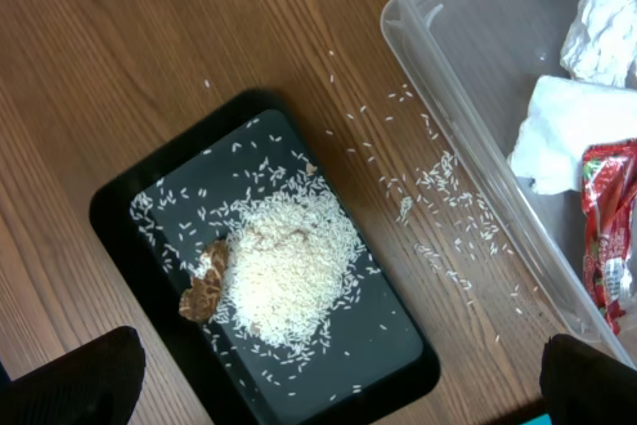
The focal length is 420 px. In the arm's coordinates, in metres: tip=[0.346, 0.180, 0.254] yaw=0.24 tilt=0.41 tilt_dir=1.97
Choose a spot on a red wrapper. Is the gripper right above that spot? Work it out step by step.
Red wrapper: at (622, 164)
Going straight down, the gripper lands at: (364, 226)
Offset right in the image: about 0.184 m
Offset up in the image: about 0.054 m
Image right, in the arm's axes = (cos(yaw), sin(yaw)) = (cos(0.24), sin(0.24)) = (0.971, 0.238)
Image up, in the arm's axes = (-sin(yaw), cos(yaw)) = (-0.238, 0.971)
Move = offset right * image right + offset up * image up = 0.184 * (0.971, 0.238) + 0.054 * (-0.238, 0.971) = (0.166, 0.096) m
Target = tip + move = (0.346, 0.180) + (0.166, 0.096) = (0.512, 0.276) m
Length of the move = sqrt(0.166^2 + 0.096^2) = 0.192 m
Lined up (within 0.02 m)? 0.192 >= 0.02, so no
